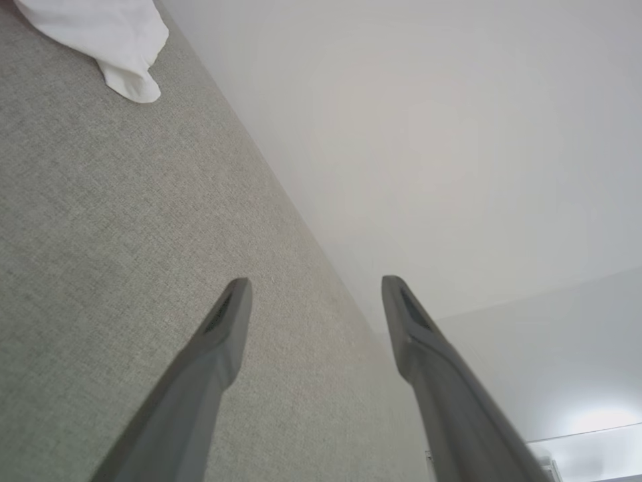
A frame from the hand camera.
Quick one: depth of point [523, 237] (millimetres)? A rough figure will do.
649 millimetres
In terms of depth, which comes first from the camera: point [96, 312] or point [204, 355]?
Point [204, 355]
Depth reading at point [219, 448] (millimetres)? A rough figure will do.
185 millimetres
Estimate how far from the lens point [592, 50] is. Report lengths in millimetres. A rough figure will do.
433 millimetres
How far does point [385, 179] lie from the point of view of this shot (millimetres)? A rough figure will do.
594 millimetres
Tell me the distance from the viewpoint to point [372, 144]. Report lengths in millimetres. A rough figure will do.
553 millimetres
